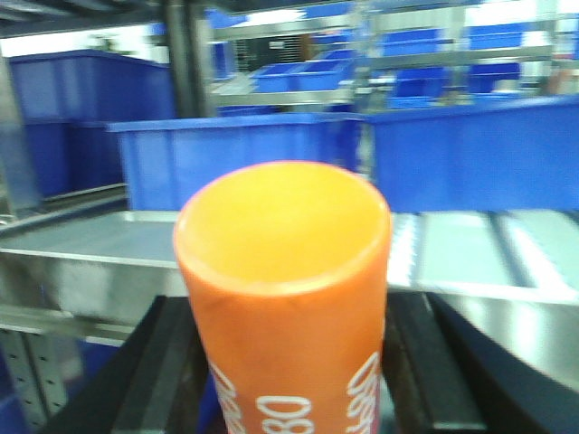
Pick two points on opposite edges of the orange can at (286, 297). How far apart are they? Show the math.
Actual size ≈ 3.9 cm
Endpoints: (189, 297), (385, 297)
Apparent size = 385 - 189 = 196 px
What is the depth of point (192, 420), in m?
0.093
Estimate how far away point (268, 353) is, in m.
0.081
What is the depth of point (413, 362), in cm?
8.7
